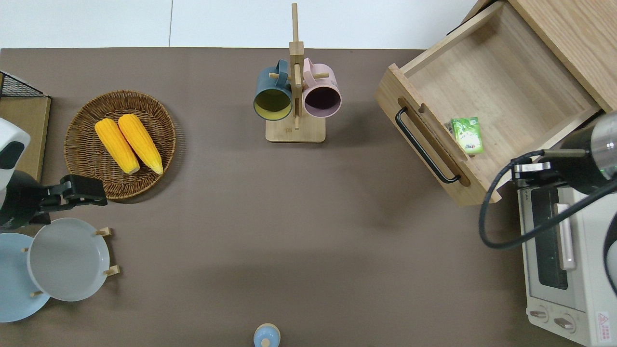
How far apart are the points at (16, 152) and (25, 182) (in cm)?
5.9
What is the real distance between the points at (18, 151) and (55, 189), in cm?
8.9
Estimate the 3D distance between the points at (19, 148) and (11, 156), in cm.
1.1
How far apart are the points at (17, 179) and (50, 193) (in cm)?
4.8
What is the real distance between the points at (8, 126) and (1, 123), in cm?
0.7
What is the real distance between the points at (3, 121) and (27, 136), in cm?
2.8
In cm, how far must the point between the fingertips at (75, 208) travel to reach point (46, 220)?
4.2
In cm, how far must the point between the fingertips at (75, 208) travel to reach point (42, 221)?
4.4
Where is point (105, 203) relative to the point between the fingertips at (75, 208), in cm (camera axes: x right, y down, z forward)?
4.8, -0.8, -0.3
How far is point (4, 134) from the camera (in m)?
0.341
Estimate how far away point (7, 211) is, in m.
0.366
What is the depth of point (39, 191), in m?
0.406
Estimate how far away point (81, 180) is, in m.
0.441
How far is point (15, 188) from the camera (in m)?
0.373
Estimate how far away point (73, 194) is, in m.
0.425
